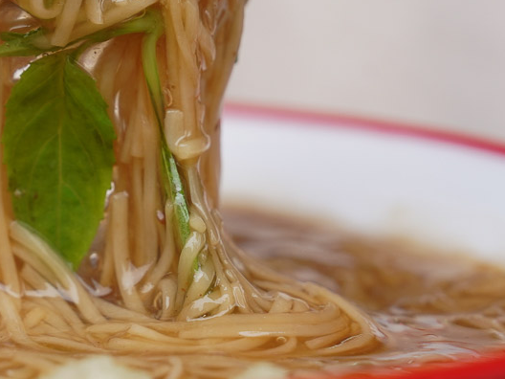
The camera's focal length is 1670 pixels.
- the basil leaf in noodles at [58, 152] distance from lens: 20 centimeters
